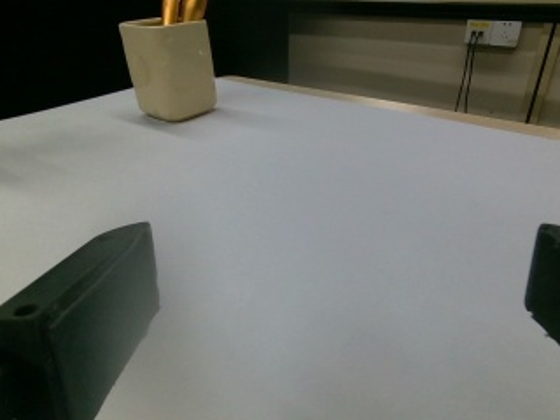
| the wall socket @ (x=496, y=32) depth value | 1.25 m. |
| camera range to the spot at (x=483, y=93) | 1.38 m. |
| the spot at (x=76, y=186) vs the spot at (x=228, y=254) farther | The spot at (x=76, y=186). |
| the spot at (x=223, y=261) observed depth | 0.24 m. |
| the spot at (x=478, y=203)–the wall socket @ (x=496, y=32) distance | 1.29 m. |
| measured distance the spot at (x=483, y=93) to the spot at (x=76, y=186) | 1.46 m. |
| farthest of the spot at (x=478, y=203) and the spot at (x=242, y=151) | The spot at (x=242, y=151). |
